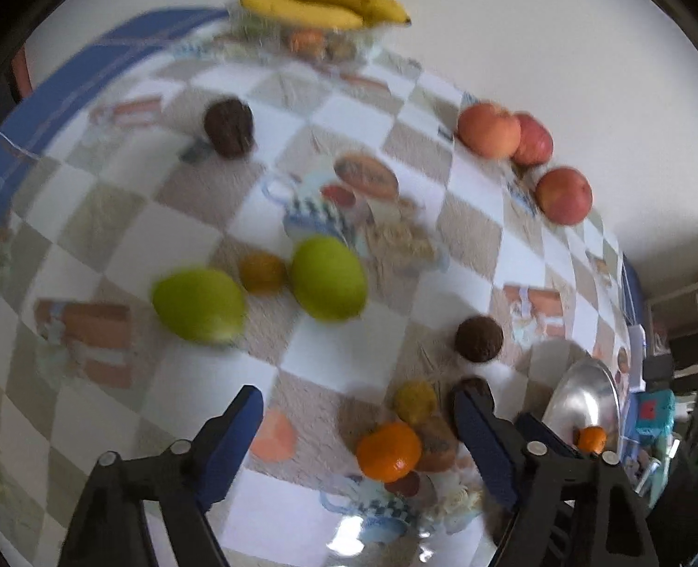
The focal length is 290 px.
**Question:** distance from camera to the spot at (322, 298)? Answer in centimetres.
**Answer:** 14.4 cm.

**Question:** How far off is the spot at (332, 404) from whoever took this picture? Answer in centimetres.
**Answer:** 15.6 cm.

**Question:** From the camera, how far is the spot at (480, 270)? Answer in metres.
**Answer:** 0.222 m.

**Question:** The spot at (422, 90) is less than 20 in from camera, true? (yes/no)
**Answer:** Yes.

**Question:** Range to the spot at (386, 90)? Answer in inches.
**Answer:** 10.8 in.

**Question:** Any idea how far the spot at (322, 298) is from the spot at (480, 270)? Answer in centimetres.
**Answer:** 14.7 cm.

